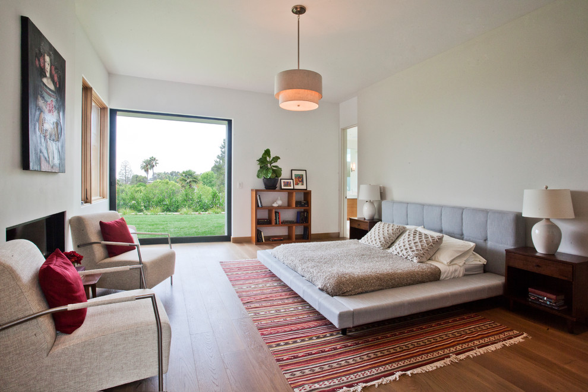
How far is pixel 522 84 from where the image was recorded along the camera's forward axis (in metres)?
3.07

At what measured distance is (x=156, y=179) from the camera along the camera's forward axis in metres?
5.42

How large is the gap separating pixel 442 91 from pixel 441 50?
1.62ft

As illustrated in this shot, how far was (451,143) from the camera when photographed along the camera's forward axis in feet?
12.6

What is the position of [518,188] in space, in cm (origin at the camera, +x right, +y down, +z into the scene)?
(224, -7, 310)

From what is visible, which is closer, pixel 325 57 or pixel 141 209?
pixel 325 57

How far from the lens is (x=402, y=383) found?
5.78 feet

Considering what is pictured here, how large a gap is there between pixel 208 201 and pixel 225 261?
1.70m

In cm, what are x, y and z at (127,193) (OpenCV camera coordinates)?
(-280, -4, 524)

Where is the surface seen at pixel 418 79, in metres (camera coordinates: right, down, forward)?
(1.71, -1.60, 4.29)

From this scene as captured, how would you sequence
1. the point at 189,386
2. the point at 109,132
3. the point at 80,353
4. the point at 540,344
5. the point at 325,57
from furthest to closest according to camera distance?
1. the point at 109,132
2. the point at 325,57
3. the point at 540,344
4. the point at 189,386
5. the point at 80,353

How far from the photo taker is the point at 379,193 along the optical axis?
4.89 metres

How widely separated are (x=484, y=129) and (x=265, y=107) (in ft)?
12.4

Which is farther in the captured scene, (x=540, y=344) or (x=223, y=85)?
(x=223, y=85)

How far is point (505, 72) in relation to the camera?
3.21 m

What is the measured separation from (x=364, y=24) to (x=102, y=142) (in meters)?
4.11

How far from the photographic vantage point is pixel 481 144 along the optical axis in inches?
137

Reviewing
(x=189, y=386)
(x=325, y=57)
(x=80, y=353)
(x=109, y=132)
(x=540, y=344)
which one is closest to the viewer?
(x=80, y=353)

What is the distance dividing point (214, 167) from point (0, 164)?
13.6 feet

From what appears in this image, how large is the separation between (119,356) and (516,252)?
308 centimetres

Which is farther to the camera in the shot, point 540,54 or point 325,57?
point 325,57

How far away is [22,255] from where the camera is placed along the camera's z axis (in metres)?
1.46

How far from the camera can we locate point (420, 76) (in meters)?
4.25
